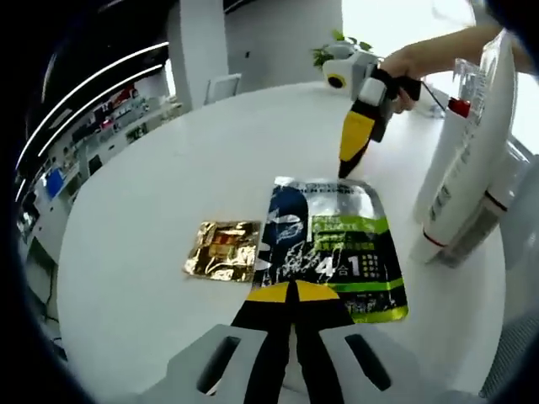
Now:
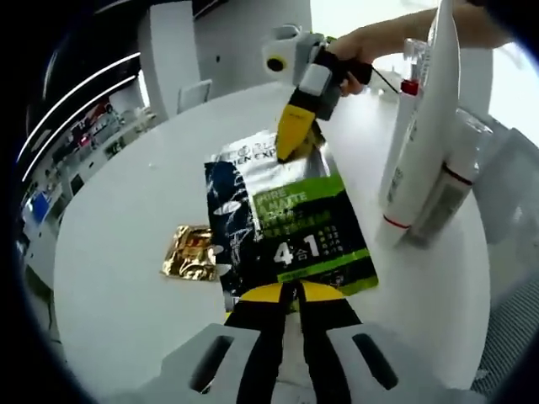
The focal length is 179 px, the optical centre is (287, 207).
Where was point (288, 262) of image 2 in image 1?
[329, 274]
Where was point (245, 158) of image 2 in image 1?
moved
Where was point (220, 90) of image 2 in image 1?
[249, 85]
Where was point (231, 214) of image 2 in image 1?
moved
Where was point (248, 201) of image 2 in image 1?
moved
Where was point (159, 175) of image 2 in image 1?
[185, 165]
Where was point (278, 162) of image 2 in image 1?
moved
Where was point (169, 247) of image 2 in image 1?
[194, 244]
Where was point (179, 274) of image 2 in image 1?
[205, 274]
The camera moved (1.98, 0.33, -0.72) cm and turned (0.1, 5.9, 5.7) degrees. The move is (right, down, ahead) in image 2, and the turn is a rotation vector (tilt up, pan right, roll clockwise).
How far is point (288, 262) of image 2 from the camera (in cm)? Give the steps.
Match in image 1: (329, 274)
Lens distortion: small
Corrected for the turn = (329, 274) rotated by (-0.1, -5.9, -5.7) degrees = (316, 269)
Parallax in x = 316 - 288 = 28 px
Pixels from centre = 316 - 287 = 29 px
Depth = (focal length × move right - pixels from centre × move ahead) / parallax = (179 × 1.98 - 29 × (-0.72)) / 28 = (354.42 - (-20.88)) / 28 = 375.3 / 28 = 13.4 cm
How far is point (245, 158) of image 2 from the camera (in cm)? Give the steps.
Match in image 1: it moved, so can't triangulate
Depth by eye ≈ 16.8 cm
